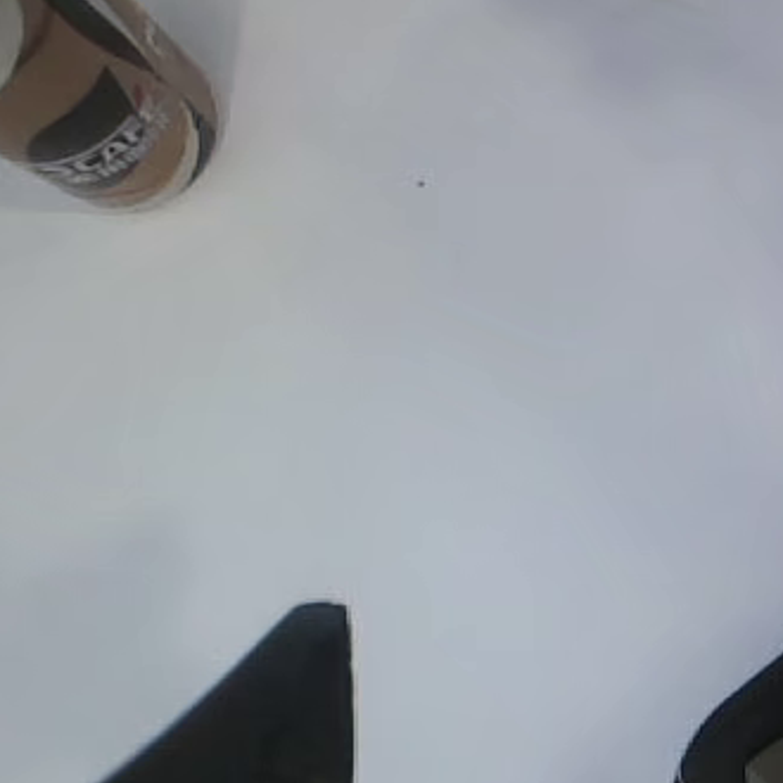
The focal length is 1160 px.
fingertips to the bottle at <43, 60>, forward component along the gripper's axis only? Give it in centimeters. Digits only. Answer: 19.3
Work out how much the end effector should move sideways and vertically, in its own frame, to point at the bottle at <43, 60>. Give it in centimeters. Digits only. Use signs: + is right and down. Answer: -12.8, -4.2
